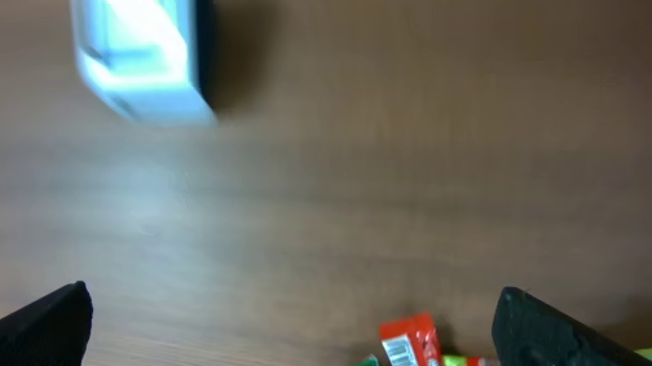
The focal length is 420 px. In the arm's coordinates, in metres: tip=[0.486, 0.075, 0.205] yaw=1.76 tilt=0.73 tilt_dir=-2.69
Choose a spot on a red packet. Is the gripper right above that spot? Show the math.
Red packet: at (409, 340)
Spot straight below the gripper: (363, 279)
Error right in the image: about 0.029 m
Error up in the image: about -0.036 m
Image right, in the arm's axes = (cos(yaw), sin(yaw)) = (cos(1.76), sin(1.76)) = (-0.188, 0.982)
Image up, in the arm's axes = (-sin(yaw), cos(yaw)) = (-0.982, -0.188)
Move = error right * image right + error up * image up = 0.029 * (-0.188, 0.982) + (-0.036) * (-0.982, -0.188) = (0.030, 0.035) m
Goal = tip + move = (0.486, 0.075) + (0.030, 0.035) = (0.516, 0.110) m
Length of the move = sqrt(0.030^2 + 0.035^2) = 0.046 m
Lined up (within 0.02 m)? 0.046 >= 0.02, so no
